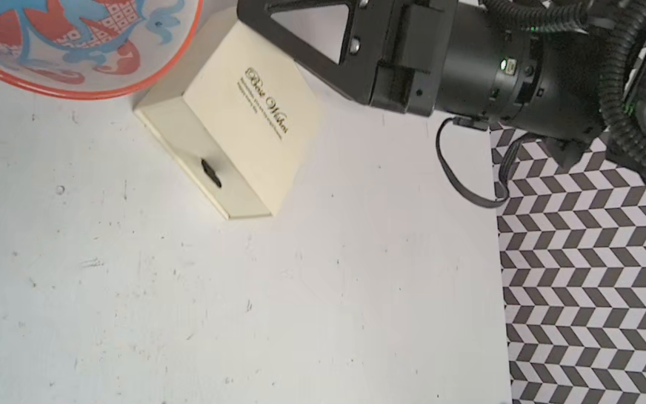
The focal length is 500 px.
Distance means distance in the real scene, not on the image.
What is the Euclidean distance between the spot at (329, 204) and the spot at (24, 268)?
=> 23.1 centimetres
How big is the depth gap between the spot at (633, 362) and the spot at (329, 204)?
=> 31.6 centimetres
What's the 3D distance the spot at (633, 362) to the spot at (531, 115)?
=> 56.9 centimetres
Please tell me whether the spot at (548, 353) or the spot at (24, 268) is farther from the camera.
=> the spot at (548, 353)
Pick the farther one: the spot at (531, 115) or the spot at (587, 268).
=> the spot at (587, 268)
